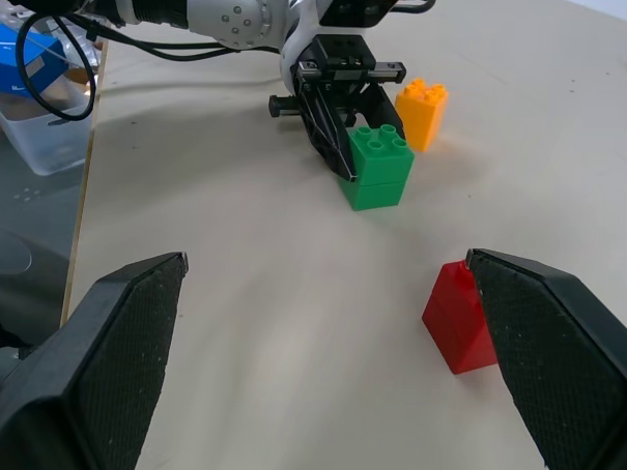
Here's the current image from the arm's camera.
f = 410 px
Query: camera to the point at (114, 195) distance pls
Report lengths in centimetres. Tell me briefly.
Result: The estimated depth of the point at (114, 195) from the camera is 25.2 centimetres.
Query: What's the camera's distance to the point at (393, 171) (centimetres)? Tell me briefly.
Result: From the viewpoint of this photo, the point at (393, 171) is 24.0 centimetres away.
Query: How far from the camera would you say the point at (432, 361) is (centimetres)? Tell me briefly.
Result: The depth of the point at (432, 361) is 18.4 centimetres.
